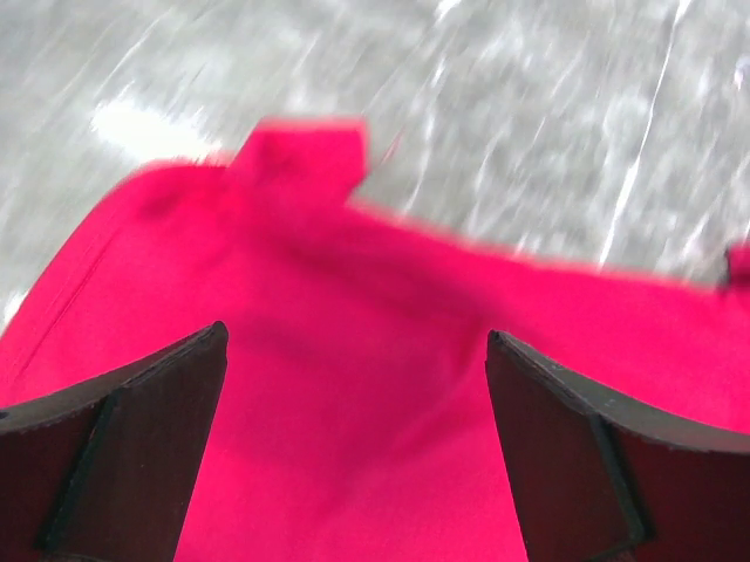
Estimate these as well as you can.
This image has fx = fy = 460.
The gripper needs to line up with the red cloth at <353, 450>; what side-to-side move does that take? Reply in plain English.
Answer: 0.5 centimeters to the left, more or less.
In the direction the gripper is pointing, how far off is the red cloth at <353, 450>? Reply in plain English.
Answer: Around 0.6 centimeters to go.
